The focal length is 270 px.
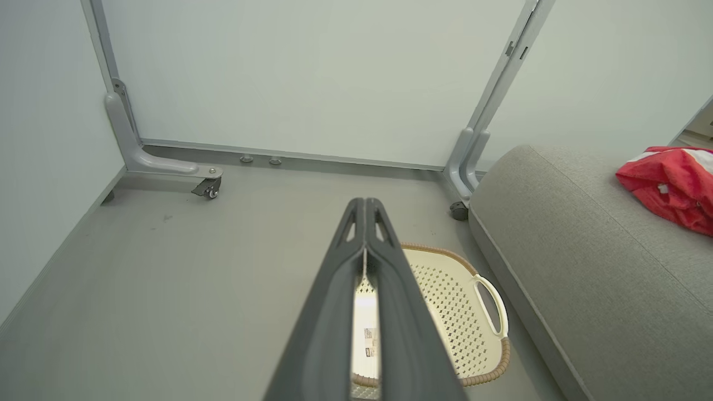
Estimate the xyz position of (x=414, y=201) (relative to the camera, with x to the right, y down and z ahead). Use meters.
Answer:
(0.182, 0.026, 0.860)

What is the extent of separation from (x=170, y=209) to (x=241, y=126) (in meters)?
0.268

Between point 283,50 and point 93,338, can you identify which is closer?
point 93,338

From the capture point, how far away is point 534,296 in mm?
505

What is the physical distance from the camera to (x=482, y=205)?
0.669m

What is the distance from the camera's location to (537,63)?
0.745m

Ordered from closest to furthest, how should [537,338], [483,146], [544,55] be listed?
[537,338]
[544,55]
[483,146]

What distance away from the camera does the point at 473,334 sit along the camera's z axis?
46.0 cm

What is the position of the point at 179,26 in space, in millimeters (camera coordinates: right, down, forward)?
(-370, -351, 553)

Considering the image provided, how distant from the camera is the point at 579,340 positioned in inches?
16.34

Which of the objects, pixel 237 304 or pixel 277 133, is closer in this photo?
pixel 237 304

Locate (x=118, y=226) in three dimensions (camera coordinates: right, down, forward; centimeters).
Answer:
(-51.1, 7.1, 57.1)

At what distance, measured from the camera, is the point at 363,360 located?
461 mm

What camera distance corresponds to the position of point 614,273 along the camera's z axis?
1.273 ft

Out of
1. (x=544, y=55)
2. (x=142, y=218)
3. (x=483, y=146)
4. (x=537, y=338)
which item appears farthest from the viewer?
(x=483, y=146)

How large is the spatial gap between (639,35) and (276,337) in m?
1.214

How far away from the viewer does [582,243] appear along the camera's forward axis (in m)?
0.435

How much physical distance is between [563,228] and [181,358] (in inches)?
26.45

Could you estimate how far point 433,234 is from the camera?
0.764 m

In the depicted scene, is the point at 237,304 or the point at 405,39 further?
the point at 405,39

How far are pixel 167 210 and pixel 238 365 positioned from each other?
0.398 metres

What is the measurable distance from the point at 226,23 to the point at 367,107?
377 millimetres

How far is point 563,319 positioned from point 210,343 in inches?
23.31
